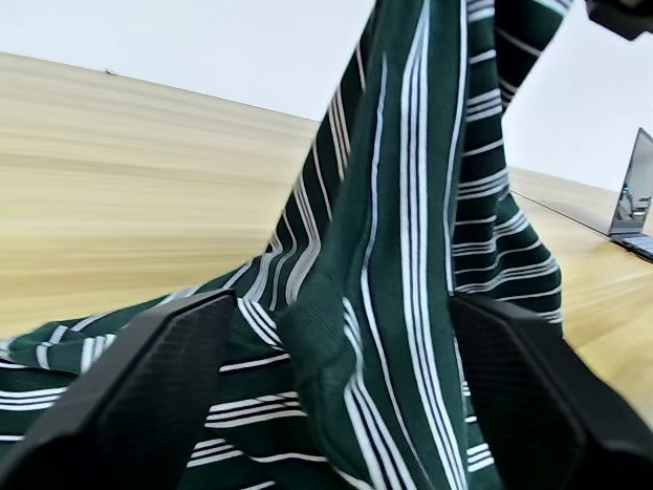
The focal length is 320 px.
What's the z-distance of the T-shirt near x=409, y=205 from the camera in centimeters?

12.4

What's the z-distance of point x=11, y=425 from the camera in centimeters?

11.4

What's the z-distance of point x=150, y=342 from the camera in centimeters?

6.2

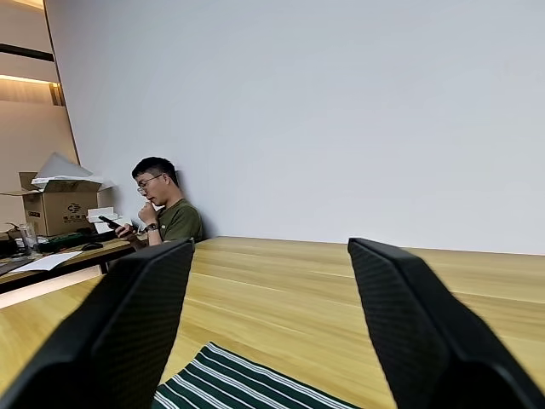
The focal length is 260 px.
What's the z-distance of point x=493, y=57 from the camera in centimeters?

53.4

What's the z-distance of point x=394, y=92 from the camera in centimeters?

66.4

What's the z-distance of the box near x=56, y=209 from the camera in centimeters?

144.0

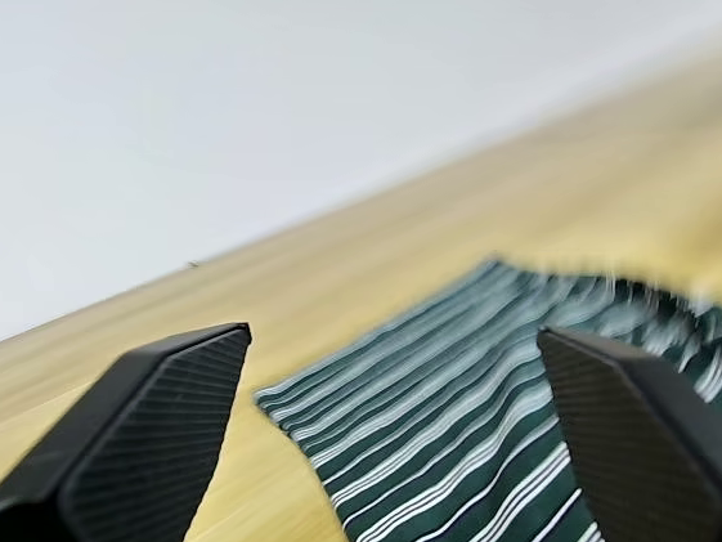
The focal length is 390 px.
What's the z-distance of the striped cloth near x=476, y=411 from the camera in centimeters?

25.9

What's the z-distance of point x=624, y=437 from the camera in centimeters?

5.9

What's the z-distance of point x=579, y=307 from the camera in centimeters?

33.6

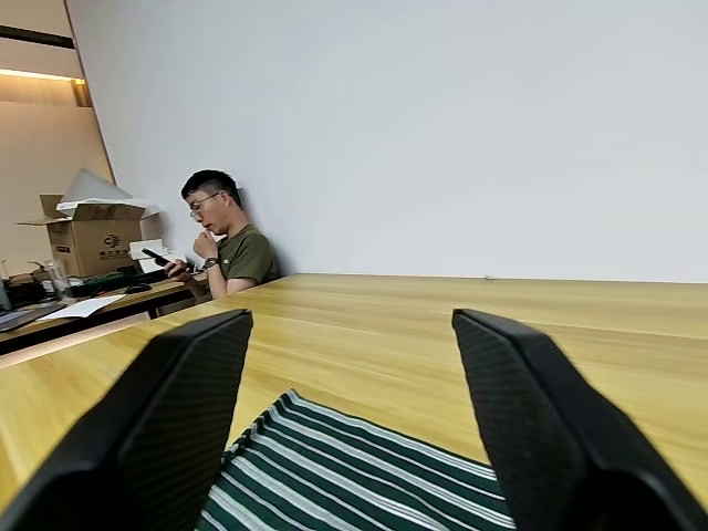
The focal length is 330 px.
What's the z-distance of the cardboard box near x=94, y=239 from the camera in centimeters?

147.0

What's the z-distance of point x=699, y=82 from the camera in centimeters?

49.2

What's the z-distance of point x=375, y=499 from the camera in centimeters?

27.1

